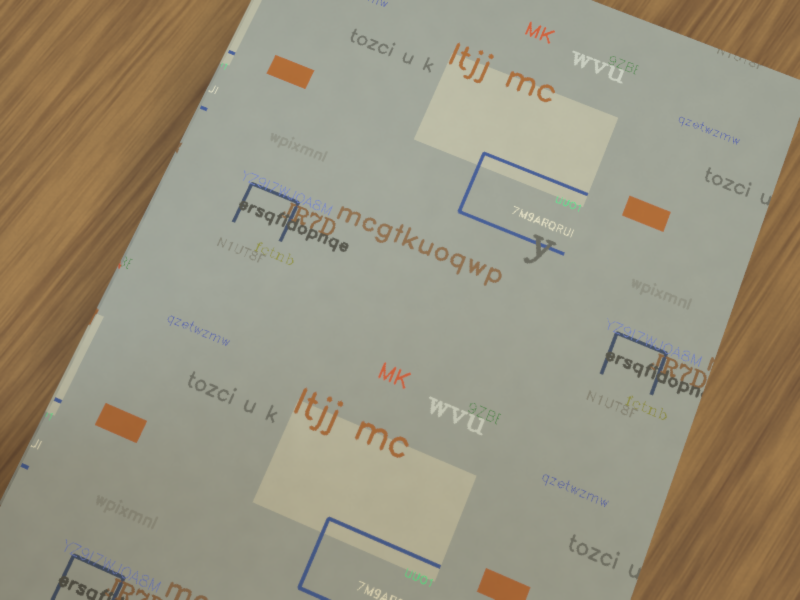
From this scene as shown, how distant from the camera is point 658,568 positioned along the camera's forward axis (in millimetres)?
215

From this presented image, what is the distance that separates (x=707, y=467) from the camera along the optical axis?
220 mm

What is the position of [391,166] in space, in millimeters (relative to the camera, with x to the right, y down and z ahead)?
(-2, -32, 214)

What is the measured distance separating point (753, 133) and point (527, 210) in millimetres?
59

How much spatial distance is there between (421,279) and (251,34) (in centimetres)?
7.5

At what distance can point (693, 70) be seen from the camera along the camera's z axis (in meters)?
0.219

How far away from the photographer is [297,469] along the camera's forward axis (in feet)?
0.653

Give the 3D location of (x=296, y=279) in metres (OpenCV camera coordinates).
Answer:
(-0.024, -0.005, 0.208)

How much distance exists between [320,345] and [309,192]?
3.7 cm

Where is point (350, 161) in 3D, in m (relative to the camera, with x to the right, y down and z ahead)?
(-0.012, -0.033, 0.214)

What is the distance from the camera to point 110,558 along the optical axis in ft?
0.639

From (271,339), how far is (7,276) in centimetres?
7.6

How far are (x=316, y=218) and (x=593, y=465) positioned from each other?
0.085 metres

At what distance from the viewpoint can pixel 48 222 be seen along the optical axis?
23.1 cm

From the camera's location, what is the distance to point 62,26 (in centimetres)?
24.3

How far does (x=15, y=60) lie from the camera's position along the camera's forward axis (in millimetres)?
241

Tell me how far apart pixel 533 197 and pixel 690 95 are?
0.047 meters

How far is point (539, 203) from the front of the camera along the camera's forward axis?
0.212 m
